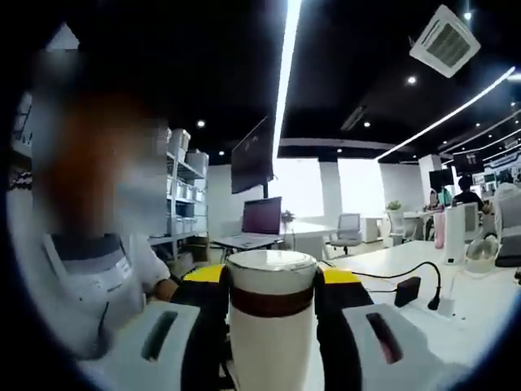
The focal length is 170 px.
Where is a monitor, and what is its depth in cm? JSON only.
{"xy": [261, 213], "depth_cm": 105.6}
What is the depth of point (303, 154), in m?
4.933
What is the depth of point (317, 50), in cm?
166.2
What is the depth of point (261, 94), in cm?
257.4
